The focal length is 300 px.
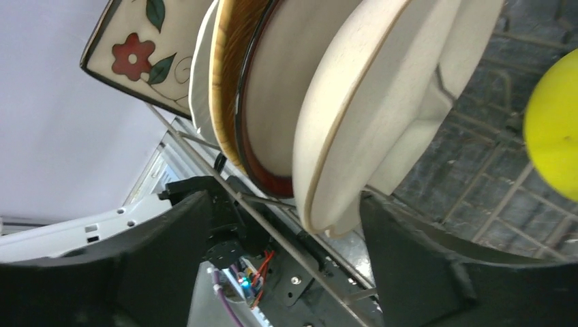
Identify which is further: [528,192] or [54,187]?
[54,187]

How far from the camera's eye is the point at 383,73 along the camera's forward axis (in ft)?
0.399

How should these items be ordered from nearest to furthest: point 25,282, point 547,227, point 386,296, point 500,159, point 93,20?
point 25,282, point 386,296, point 547,227, point 500,159, point 93,20

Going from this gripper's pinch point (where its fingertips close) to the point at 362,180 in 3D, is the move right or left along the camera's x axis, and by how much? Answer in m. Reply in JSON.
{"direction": "right", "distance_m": 0.042}

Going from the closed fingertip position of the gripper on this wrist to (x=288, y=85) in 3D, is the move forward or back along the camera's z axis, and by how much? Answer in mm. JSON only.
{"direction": "forward", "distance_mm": 61}

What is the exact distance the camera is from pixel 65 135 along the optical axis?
1.556ft

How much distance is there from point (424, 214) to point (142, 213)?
0.902 feet

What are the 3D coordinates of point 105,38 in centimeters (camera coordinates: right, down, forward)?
(-14.1, -9.7, 22.6)

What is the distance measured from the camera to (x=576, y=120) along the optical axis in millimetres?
172

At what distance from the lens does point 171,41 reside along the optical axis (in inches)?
10.80

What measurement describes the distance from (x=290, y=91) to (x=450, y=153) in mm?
194

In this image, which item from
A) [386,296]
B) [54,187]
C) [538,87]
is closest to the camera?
[386,296]

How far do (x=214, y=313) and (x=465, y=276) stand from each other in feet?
1.413

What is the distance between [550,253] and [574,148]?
122mm

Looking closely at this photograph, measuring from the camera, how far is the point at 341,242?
0.342 metres

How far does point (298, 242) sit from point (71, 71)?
0.415 meters

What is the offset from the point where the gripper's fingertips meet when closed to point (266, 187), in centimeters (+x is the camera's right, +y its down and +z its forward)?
(-1.6, 0.2, 8.7)

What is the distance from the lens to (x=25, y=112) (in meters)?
0.425

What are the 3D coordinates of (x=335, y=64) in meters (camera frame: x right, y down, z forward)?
(0.020, -0.043, 0.125)

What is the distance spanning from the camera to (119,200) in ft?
1.986

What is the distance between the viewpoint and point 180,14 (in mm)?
267

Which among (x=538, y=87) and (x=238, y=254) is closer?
(x=538, y=87)

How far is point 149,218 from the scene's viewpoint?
261 millimetres

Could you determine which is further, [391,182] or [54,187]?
[54,187]

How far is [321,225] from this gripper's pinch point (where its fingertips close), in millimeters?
29

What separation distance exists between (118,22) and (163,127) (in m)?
0.379

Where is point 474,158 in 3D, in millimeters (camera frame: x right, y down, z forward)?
(187, -6, 292)
